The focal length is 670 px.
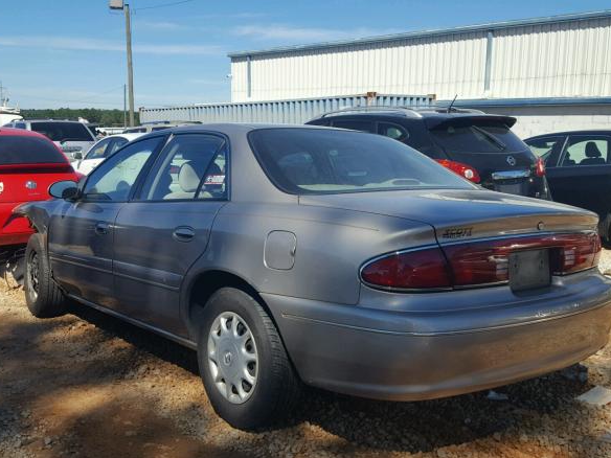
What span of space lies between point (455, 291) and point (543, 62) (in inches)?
797

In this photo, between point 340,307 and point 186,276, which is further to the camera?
point 186,276

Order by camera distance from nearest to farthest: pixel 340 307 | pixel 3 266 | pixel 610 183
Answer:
1. pixel 340 307
2. pixel 3 266
3. pixel 610 183

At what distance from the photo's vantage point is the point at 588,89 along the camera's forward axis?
20.4 m

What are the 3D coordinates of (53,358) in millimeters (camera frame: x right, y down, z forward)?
(-1753, 900, 4643)

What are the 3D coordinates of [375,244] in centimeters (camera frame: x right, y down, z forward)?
(30, 6, 284)

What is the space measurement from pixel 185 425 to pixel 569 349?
1998mm

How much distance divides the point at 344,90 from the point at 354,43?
1.84 meters

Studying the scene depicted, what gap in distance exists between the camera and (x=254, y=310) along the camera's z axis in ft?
10.6

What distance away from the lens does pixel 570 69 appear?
67.7 feet

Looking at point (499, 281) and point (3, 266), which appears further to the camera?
point (3, 266)

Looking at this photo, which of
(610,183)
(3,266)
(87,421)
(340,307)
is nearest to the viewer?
(340,307)

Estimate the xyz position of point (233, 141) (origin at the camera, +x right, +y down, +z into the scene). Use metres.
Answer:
(-0.41, -0.50, 3.84)

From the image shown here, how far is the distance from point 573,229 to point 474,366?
971 millimetres

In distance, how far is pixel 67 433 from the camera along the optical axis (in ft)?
11.3

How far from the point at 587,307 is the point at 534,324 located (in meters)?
0.43

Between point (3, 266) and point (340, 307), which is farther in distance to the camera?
point (3, 266)

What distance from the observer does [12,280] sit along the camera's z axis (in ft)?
22.2

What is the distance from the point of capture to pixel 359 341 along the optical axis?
2.82m

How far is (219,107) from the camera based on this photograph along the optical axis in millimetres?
20291

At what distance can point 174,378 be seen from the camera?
4234 millimetres

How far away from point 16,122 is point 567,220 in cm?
1746

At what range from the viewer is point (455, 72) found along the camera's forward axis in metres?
23.2
